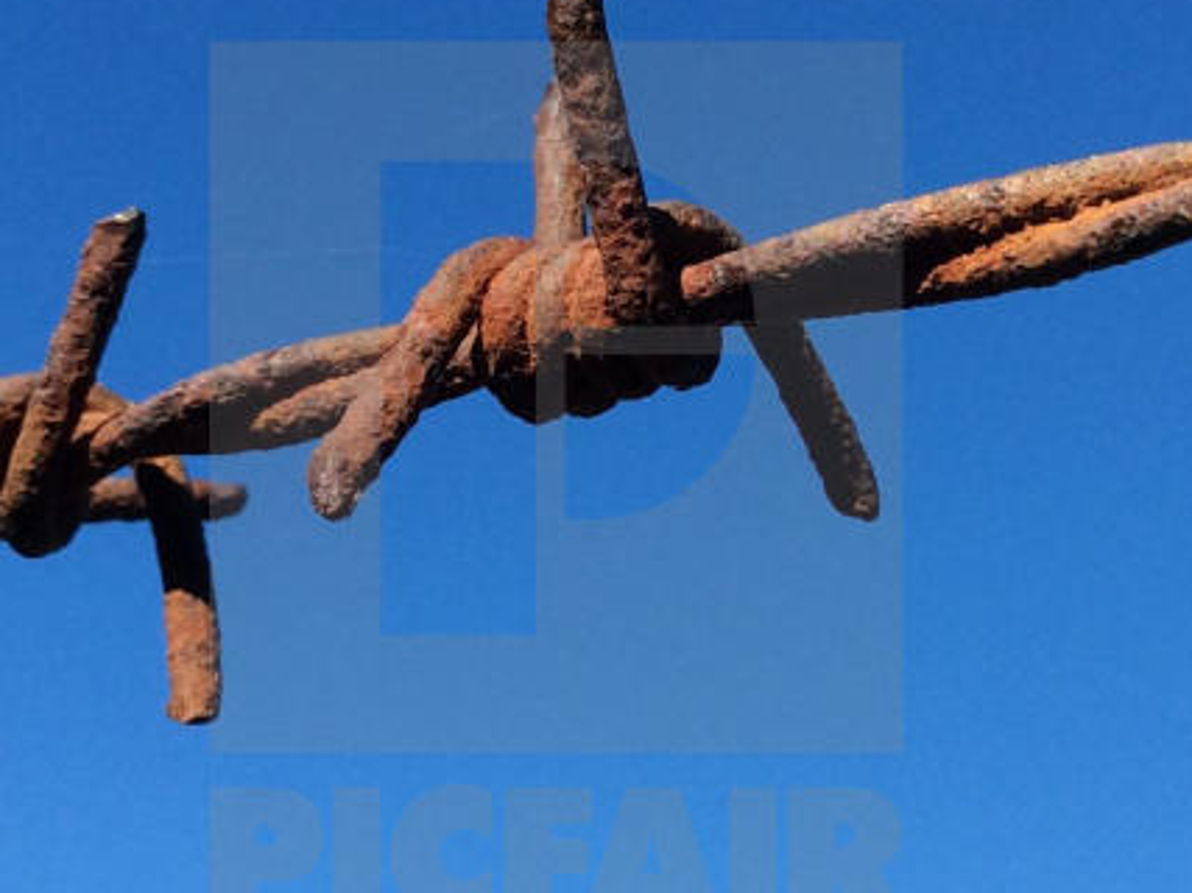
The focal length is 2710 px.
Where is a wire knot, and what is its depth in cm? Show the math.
Pixel: (579, 297)
Endpoints: (353, 386), (741, 241)
Size in the image = √((741 − 353)² + (386 − 241)²) = 414 px
Actual size ≈ 1.8 cm
Depth = focal length × actual size ÷ size in the image = 2710 × 1.8 ÷ 414 = 11.8 cm
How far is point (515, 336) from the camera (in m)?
0.119
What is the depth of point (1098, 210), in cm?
10.9
